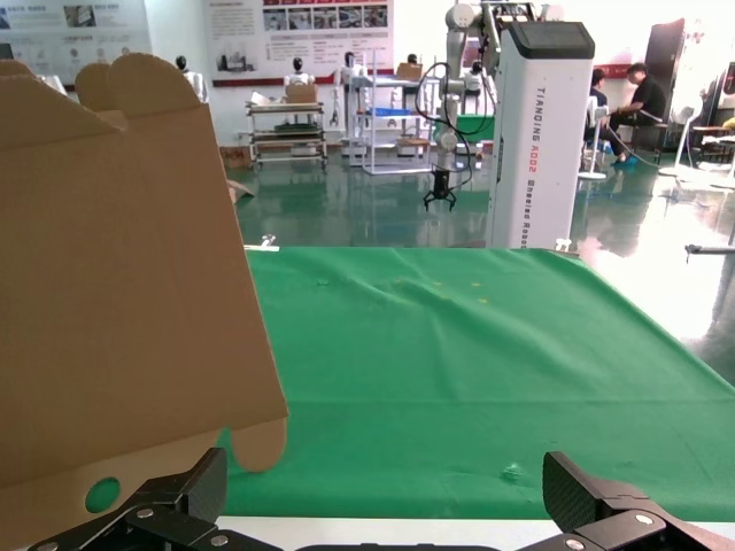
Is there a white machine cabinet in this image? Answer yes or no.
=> Yes
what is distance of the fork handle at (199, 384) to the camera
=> Not in view
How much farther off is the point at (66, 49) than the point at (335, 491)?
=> 5.92 m
